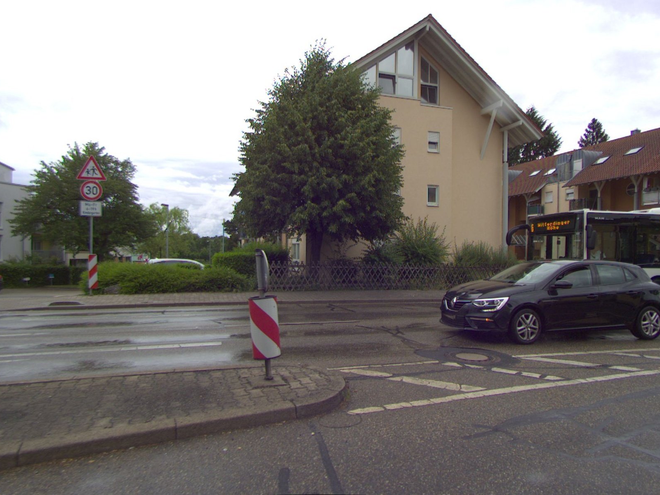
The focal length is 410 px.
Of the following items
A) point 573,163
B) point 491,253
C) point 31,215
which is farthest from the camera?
point 573,163

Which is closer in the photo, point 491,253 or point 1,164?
point 491,253

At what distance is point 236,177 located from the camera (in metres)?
16.7

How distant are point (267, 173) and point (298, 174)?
4.33 ft

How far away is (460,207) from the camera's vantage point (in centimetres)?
2332

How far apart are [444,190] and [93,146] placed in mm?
30825

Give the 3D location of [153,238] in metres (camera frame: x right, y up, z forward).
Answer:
(-17.13, 0.88, 39.04)

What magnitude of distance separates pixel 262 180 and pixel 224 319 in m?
5.23

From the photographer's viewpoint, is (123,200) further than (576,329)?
Yes

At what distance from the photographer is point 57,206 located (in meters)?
33.3

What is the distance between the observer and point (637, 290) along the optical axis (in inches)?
300

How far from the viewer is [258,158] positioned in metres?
14.6

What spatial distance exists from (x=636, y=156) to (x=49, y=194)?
48.4 metres

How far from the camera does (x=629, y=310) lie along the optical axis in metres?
7.49

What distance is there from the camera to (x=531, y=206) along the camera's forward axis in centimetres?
4487

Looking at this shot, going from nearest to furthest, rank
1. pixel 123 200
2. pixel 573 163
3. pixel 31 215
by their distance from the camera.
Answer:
pixel 31 215
pixel 123 200
pixel 573 163

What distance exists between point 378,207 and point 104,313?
9046 mm

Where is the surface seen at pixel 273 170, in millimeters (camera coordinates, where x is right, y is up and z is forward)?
(-2031, 2642, 14550)

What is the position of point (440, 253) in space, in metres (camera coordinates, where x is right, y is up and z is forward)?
(4.97, -0.27, 18.41)

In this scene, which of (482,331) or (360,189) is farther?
(360,189)

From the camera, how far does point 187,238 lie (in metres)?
48.2

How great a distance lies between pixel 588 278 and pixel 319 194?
333 inches

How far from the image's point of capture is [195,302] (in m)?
11.2
